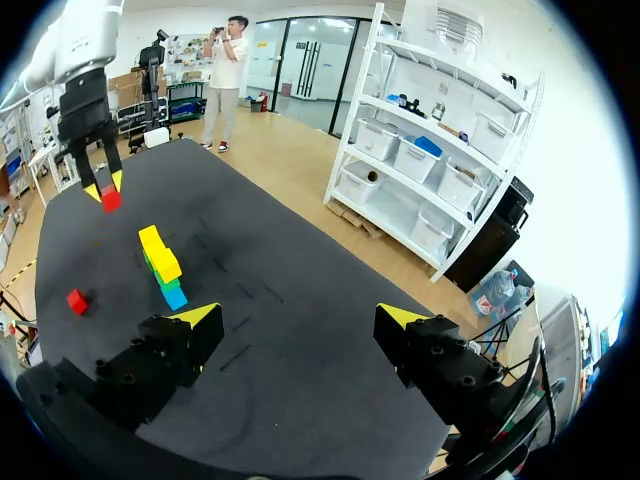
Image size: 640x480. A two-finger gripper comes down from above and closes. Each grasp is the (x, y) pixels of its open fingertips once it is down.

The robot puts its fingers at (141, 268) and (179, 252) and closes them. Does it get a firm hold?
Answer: Yes

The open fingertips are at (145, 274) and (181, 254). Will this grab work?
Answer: Yes

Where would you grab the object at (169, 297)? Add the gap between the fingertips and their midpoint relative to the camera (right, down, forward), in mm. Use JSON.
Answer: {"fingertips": [[146, 269], [177, 254]], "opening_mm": 56, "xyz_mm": [-216, 43, 260]}

